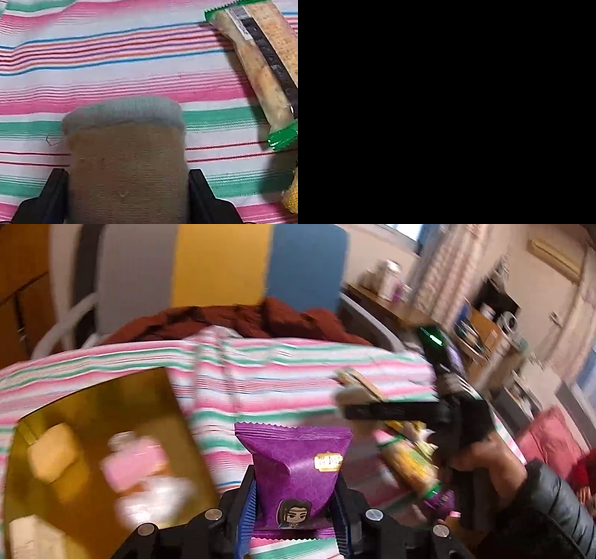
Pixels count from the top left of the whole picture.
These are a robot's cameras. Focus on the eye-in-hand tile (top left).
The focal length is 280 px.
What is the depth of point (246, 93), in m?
0.178
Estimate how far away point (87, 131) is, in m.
0.116
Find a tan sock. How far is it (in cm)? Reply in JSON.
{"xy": [127, 192], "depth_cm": 10.0}
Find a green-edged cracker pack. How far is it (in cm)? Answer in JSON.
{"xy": [273, 60], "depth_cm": 16.9}
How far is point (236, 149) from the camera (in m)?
0.163
